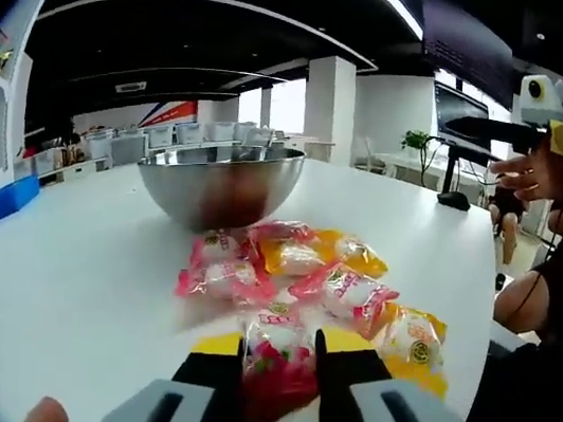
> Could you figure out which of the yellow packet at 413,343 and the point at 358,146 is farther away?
The point at 358,146
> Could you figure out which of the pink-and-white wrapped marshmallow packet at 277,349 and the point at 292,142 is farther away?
The point at 292,142
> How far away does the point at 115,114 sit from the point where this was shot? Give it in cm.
563 centimetres
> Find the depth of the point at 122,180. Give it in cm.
54 centimetres
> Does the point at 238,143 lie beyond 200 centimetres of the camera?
Yep
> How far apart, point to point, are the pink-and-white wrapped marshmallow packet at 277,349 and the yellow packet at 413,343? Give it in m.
0.07 metres
